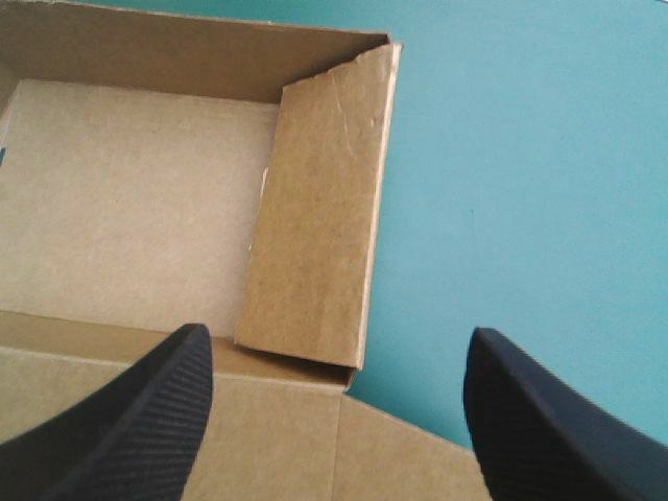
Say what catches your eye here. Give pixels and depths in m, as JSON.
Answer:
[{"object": "tray floor", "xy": [135, 198], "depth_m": 0.371}]

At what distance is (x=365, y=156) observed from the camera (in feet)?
0.87

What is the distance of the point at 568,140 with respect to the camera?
0.37 m

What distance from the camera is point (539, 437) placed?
0.08 metres

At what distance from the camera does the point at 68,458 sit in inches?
2.64

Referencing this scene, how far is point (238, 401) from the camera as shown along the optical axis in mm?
223

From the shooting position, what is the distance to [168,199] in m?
0.37

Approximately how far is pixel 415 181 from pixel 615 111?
0.15 metres

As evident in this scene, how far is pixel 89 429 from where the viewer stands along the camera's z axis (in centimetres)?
7.5

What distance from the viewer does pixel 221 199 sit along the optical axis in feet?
1.21

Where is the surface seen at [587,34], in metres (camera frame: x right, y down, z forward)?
(0.191, -0.144, 0.391)

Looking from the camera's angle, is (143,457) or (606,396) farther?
(606,396)

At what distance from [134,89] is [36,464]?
0.37 metres

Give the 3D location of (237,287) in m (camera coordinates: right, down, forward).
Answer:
(-0.066, 0.042, 0.354)

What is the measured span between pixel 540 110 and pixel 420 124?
0.09 metres

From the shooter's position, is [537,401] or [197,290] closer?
[537,401]

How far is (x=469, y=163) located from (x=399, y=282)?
10.1 centimetres
